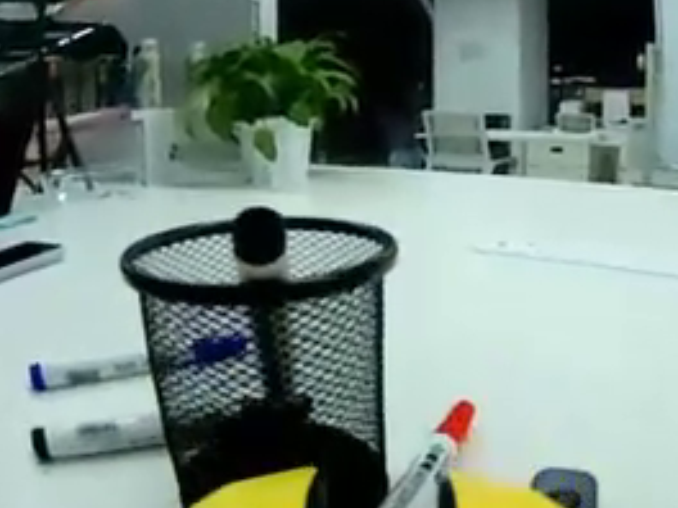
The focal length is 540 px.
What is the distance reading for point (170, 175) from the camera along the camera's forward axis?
118.7 cm

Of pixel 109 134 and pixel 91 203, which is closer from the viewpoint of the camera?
pixel 91 203

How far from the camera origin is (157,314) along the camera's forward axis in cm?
14.3

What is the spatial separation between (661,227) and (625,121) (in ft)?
16.552

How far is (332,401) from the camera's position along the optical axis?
15.0cm

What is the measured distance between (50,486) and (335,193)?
82.7cm

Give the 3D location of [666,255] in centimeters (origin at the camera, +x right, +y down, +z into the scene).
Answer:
(32.9, 0.6, 47.7)

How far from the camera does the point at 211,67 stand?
1.027 metres

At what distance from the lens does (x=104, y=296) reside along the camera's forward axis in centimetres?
42.6

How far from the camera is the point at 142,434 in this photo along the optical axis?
0.708 ft

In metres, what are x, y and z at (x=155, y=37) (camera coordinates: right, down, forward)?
(-0.604, -0.684, 1.576)

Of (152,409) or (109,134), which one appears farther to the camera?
(109,134)

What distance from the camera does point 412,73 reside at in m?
5.860

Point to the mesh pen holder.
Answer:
(258, 352)

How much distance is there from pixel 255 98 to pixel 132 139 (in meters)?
0.356

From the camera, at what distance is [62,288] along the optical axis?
44.8cm

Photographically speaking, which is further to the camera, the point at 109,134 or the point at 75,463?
the point at 109,134

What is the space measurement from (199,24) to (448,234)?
1.169 m
